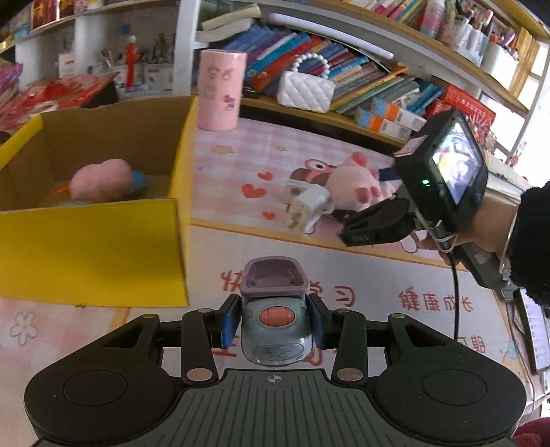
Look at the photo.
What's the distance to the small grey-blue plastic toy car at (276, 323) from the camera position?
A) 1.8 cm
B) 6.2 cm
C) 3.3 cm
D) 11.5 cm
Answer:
D
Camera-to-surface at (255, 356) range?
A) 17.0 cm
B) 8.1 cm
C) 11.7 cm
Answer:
C
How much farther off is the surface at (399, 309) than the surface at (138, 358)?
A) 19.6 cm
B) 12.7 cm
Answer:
A
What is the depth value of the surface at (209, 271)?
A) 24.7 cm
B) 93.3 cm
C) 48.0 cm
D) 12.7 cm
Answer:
A
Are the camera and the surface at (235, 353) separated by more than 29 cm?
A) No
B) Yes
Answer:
A
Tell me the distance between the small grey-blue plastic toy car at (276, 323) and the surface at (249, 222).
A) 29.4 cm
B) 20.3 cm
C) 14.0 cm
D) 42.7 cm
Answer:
B
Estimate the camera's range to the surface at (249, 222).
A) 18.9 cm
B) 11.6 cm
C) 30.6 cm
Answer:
C
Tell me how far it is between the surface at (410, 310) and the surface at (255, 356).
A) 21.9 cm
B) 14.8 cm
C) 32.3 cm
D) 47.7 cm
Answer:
A
